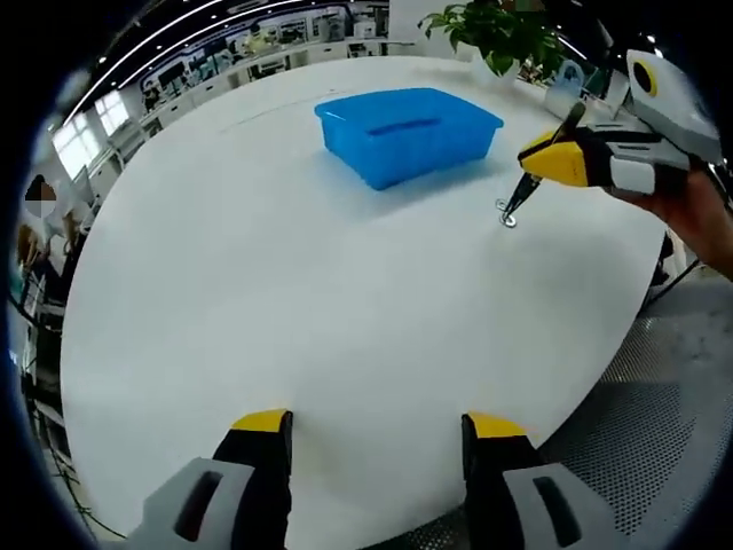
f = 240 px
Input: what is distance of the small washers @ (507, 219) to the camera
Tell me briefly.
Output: The depth of the small washers @ (507, 219) is 18.5 centimetres.
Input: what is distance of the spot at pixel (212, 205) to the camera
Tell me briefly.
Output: The depth of the spot at pixel (212, 205) is 19.9 centimetres.
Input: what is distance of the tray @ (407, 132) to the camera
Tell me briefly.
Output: The depth of the tray @ (407, 132) is 14.6 centimetres.
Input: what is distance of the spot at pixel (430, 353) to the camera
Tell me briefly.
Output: The depth of the spot at pixel (430, 353) is 13.8 centimetres.
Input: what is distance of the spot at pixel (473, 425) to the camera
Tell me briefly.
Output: The depth of the spot at pixel (473, 425) is 8.9 centimetres.
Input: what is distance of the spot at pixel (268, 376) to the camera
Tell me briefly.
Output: The depth of the spot at pixel (268, 376) is 13.0 centimetres.
